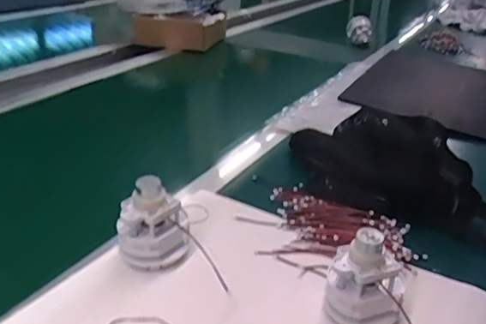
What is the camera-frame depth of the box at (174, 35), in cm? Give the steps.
Edges: (134, 34), (226, 31)
Real size across the line of sight ≈ 23.3 cm
Size in pixels = √((226 − 134)² + (34 − 31)²) = 92 px
Focal length ≈ 500 px
Depth = focal length × real size ÷ size in pixels = 500 × 23.3 ÷ 92 = 126.6 cm
